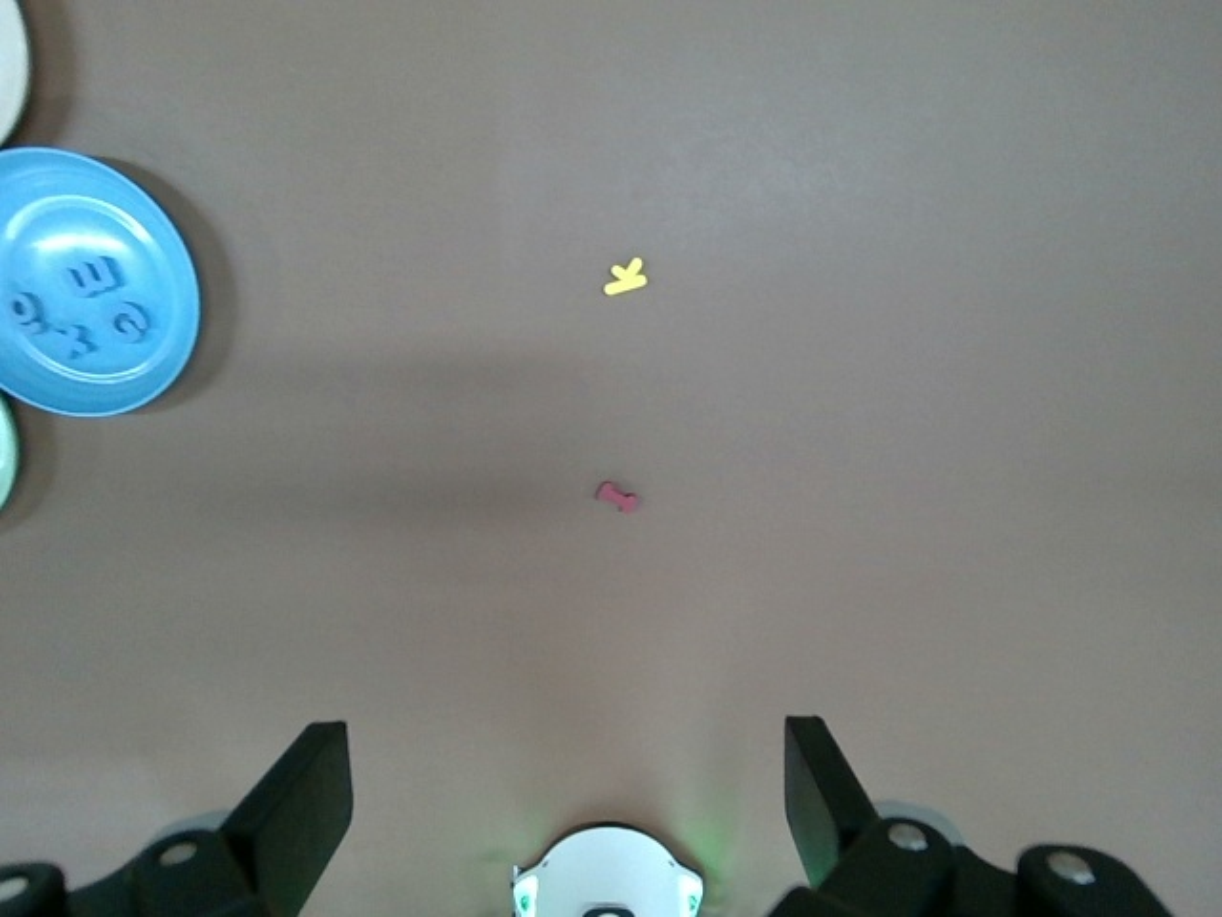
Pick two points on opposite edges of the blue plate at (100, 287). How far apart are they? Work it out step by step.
Actual size ~ 19.0 cm
Edges: (100, 163), (100, 415)
Size in the image = 415 - 163 = 252 px
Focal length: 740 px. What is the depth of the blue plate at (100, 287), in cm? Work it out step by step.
Distance from the camera = focal length * actual size / size in the image = 740 * 19.0 / 252 = 55.8 cm
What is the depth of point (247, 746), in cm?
70.1
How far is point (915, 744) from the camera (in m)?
0.711
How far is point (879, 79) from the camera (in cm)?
54.6
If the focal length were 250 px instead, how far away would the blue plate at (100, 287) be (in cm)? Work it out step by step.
Distance from the camera = focal length * actual size / size in the image = 250 * 19.0 / 252 = 18.8 cm
